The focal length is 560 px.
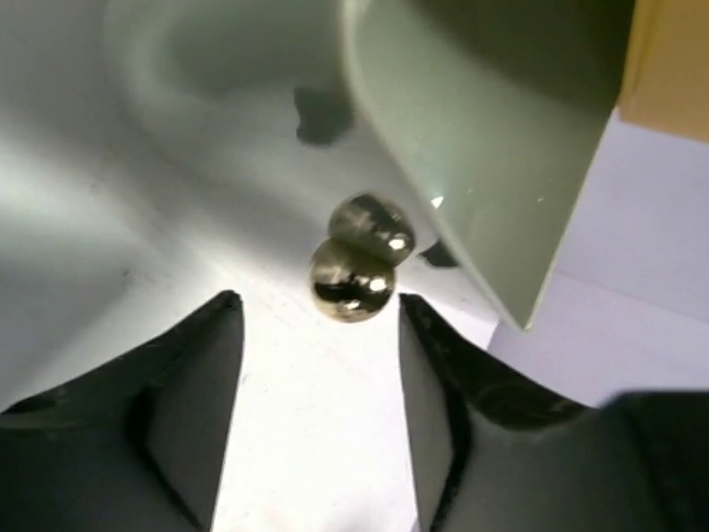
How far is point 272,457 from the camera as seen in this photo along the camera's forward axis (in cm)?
28.2

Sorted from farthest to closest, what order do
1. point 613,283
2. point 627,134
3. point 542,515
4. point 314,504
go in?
point 613,283 > point 627,134 > point 314,504 > point 542,515

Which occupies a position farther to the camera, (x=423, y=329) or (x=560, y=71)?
(x=560, y=71)

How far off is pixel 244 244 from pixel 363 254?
0.232 ft

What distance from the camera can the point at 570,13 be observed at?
0.220 m

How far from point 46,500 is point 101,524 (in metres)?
0.014

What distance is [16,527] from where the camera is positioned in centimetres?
5.6

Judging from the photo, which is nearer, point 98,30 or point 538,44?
point 98,30

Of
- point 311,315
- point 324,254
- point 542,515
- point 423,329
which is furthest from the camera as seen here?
point 311,315

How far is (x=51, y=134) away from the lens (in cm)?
11.9

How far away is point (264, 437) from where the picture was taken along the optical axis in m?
0.266

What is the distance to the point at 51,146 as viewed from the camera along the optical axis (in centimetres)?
12.0

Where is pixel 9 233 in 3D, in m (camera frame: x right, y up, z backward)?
(-0.075, 0.007, -0.118)

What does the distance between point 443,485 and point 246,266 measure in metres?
0.129

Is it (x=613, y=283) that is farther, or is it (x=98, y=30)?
(x=613, y=283)

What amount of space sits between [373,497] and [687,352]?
21.65 inches

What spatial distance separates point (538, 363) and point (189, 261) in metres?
0.759

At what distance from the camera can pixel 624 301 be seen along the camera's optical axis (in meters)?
0.845

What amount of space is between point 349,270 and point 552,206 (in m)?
0.123

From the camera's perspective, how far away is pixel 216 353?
0.124 m

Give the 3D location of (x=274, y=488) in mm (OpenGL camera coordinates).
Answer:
(-42, -117, -296)

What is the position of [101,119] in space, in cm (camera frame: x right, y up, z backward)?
(-6.0, 3.5, -12.9)

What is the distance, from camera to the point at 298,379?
0.277m
